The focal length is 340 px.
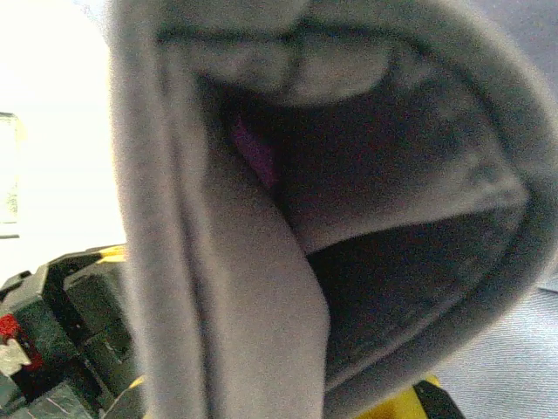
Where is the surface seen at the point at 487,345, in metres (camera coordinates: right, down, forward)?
(0.082, 0.052, 0.133)

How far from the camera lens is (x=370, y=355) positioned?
0.071 meters

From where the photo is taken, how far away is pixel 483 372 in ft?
0.454

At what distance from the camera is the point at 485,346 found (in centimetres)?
13.4

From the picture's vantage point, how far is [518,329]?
124 mm

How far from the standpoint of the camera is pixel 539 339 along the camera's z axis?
0.121 meters

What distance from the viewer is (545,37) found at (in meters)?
0.090

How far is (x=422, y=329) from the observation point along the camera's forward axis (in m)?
0.073

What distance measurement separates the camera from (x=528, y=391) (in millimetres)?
132

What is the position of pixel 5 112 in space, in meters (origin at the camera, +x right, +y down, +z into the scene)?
(-0.225, -0.083, 0.279)

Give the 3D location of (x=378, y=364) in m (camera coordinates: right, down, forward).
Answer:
(0.020, 0.031, 0.069)

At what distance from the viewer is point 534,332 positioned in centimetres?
12.1
